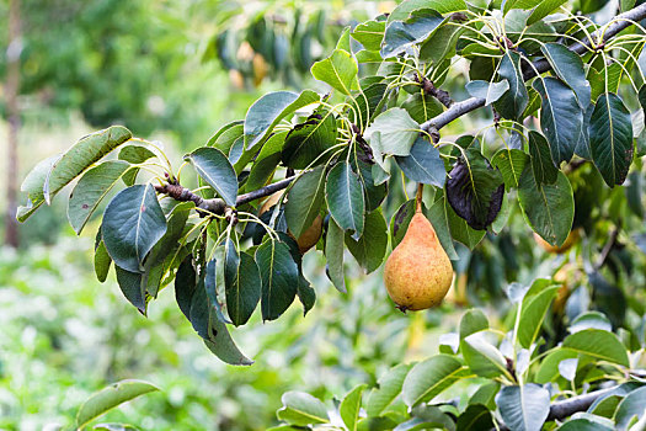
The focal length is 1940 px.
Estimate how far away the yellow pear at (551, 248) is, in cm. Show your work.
Edge pixels: (534, 240), (579, 235)
Real size ≈ 5.8 cm
Size in the image = √((579 - 534)² + (240 - 235)²) = 45 px
Distance from the camera = focal length × real size / size in the image = 1940 × 5.8 / 45 = 250.0 cm
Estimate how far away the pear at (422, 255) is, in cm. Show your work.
Edge pixels: (418, 211), (418, 310)
Real size ≈ 8.0 cm
Size in the image = 310 - 211 = 99 px
Distance from the camera = focal length × real size / size in the image = 1940 × 8.0 / 99 = 156.8 cm
